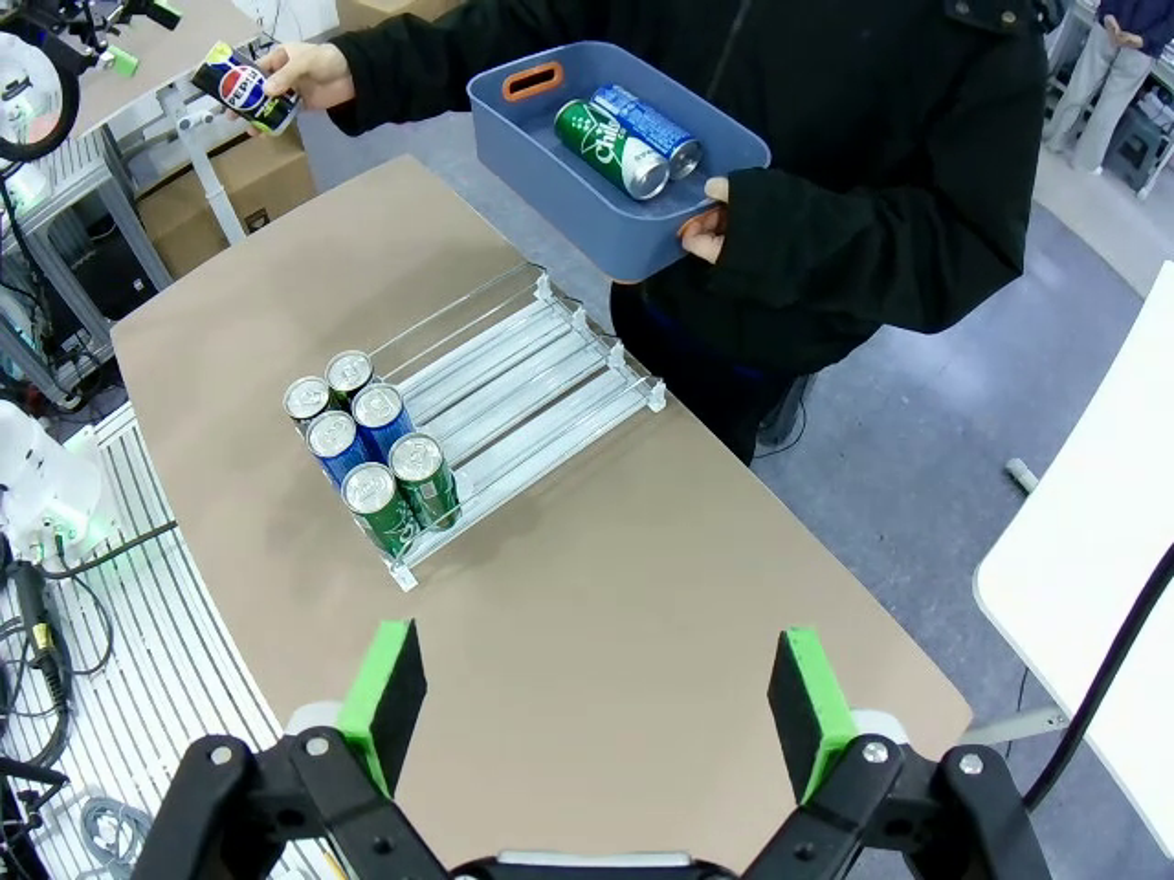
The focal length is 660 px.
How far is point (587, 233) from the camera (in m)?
0.577
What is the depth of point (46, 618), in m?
0.736
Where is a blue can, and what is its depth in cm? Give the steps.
Pixel: (376, 407)
Opposite edges: (360, 431), (405, 411)
Span in pixels = sqrt((405 - 360)**2 + (431 - 411)**2) = 49 px
Physical span ~ 4.9 cm
Depth = focal length * physical span / span in pixels = 660 * 4.9 / 49 = 66.0 cm
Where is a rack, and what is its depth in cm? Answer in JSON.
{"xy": [510, 376], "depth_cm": 81.0}
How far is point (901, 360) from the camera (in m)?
1.944
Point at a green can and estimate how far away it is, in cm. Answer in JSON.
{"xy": [589, 129], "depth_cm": 60.7}
